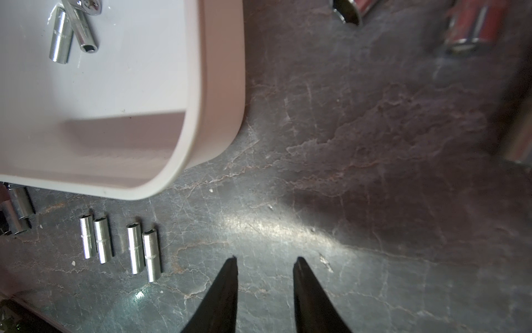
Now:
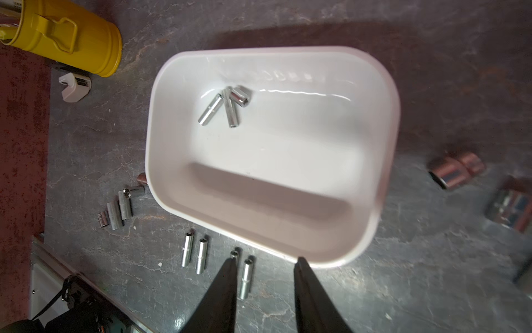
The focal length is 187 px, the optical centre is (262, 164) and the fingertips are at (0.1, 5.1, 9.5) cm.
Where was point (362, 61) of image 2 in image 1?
out of view
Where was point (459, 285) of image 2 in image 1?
[411, 185]
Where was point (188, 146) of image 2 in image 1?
[55, 100]
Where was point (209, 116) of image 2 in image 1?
[61, 46]
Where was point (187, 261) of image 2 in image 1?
[92, 250]
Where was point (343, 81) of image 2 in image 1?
out of view
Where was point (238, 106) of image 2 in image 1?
[91, 18]
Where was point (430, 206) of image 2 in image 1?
[350, 70]
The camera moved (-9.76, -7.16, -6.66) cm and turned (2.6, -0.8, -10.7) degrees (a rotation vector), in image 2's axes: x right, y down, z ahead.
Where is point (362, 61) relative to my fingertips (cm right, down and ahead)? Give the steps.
Match in image 1: out of view, so can't triangulate
Depth by eye ≈ 13.4 cm
Right of the camera ≈ 7.1 cm
Down from the camera ≈ -6.9 cm
Offset = (right, down, depth) - fingertips = (7.1, -6.9, 13.4) - (0.1, 5.1, 9.5) = (7.0, -12.0, 3.9) cm
Would closing now pinch that exact spot? no
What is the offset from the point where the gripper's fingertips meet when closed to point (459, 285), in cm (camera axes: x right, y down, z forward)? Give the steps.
Match in image 1: (411, 185)
Lens distortion: small, but non-square pixels can throw off triangulation
Depth by eye ≈ 16.9 cm
Right of the camera ≈ 17.9 cm
Down from the camera ≈ 10.3 cm
Offset = (right, down, depth) - fingertips = (17.9, 10.3, 16.9) - (0.1, 5.1, 9.5) = (17.8, 5.2, 7.4) cm
Would closing now pinch that exact spot? no
